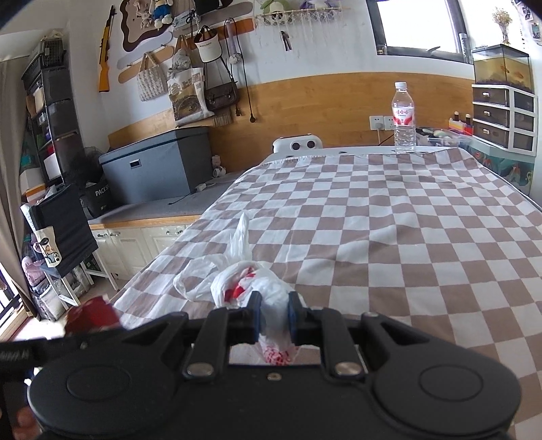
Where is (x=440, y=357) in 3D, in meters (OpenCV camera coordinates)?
(0.046, 0.035, 0.054)

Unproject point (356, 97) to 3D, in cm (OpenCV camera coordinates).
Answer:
(45.2, -78.1, 123.1)

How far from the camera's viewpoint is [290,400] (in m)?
0.047

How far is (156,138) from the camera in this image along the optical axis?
1.228 metres

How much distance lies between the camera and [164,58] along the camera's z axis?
1.305 m

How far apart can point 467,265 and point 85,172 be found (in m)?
1.961

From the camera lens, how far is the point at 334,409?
4.3 cm

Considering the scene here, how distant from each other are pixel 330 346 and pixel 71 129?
2.214 metres

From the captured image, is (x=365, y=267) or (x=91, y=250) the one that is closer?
(x=365, y=267)

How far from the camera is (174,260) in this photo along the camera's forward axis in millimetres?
341

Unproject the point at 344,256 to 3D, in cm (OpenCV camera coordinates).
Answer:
(7.8, 2.5, 28.6)

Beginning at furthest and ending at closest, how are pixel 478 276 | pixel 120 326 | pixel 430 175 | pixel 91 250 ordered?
pixel 91 250 > pixel 430 175 > pixel 478 276 > pixel 120 326

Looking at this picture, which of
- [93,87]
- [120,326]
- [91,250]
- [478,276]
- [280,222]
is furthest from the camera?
[93,87]

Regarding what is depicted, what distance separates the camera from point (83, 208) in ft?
4.339

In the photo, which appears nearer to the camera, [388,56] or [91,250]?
[388,56]

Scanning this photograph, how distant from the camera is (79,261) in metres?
1.215

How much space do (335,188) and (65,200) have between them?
149.4 cm

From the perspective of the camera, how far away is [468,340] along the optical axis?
0.492 feet

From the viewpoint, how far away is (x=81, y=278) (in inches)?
60.60

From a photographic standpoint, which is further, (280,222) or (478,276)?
(280,222)

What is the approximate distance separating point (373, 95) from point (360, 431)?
1523 millimetres

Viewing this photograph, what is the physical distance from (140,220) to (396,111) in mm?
1293

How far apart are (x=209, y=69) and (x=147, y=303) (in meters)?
1.542
